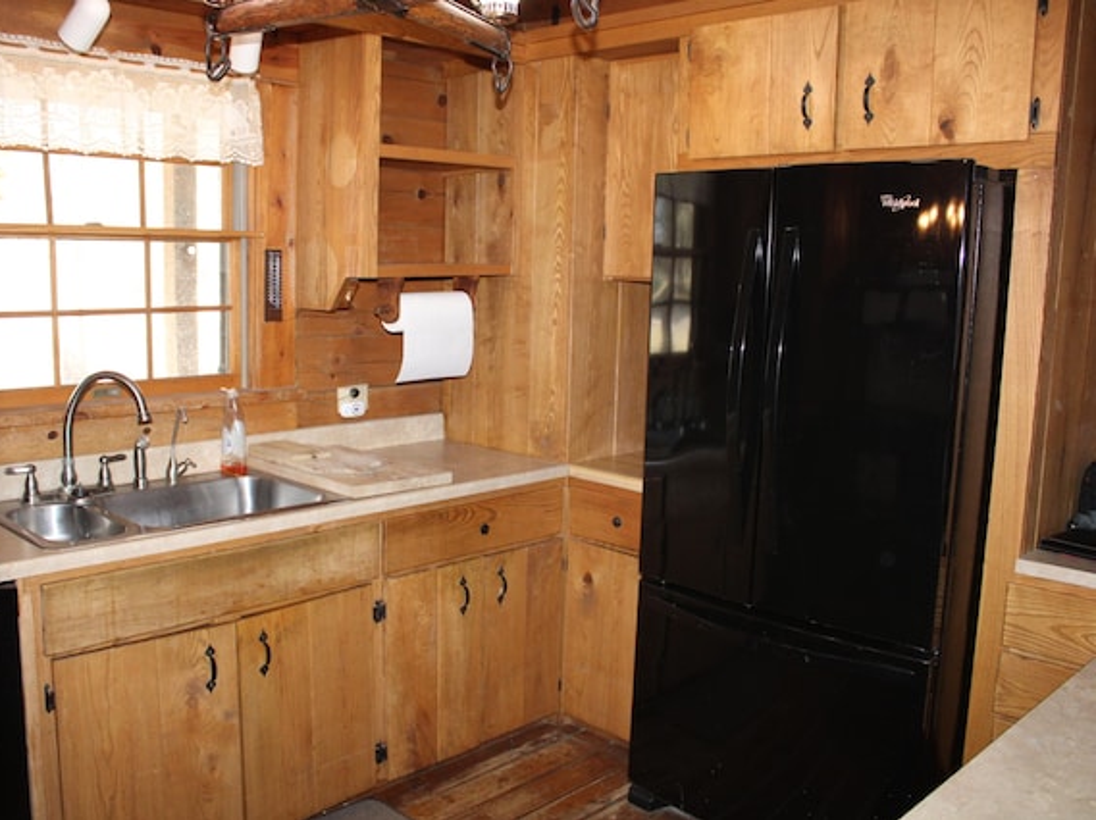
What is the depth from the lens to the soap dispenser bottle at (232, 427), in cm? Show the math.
Edges: (234, 388), (233, 476)
Physical span parallel to the image plane ≈ 25.8 cm
Span in pixels = √((234 - 233)² + (476 - 388)²) = 88 px
Focal length ≈ 1020 px
Distance = focal length × physical span / span in pixels = 1020 × 25.8 / 88 = 299.0 cm
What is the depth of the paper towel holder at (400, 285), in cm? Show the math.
Edges: (375, 299), (474, 297)
Physical span parallel to the image plane ≈ 31.3 cm
Span in pixels = √((474 - 375)² + (299 - 297)²) = 99 px
Distance = focal length × physical span / span in pixels = 1020 × 31.3 / 99 = 322.5 cm
